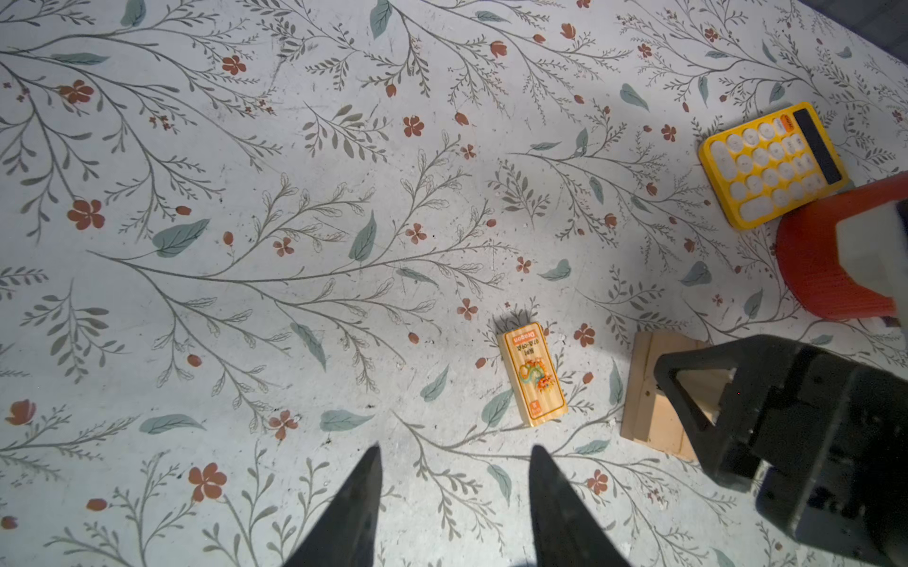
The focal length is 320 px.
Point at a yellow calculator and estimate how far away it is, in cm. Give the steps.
Pixel: (771, 162)
Opposite edges: (753, 120), (792, 209)
Apparent size = √((792 − 753)² + (209 − 120)²) = 97 px
True size ≈ 8.5 cm
Depth = focal length × true size / apparent size = 320 × 8.5 / 97 = 28.0 cm
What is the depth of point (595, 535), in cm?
6.4
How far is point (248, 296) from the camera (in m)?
0.200
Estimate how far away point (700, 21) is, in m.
0.328
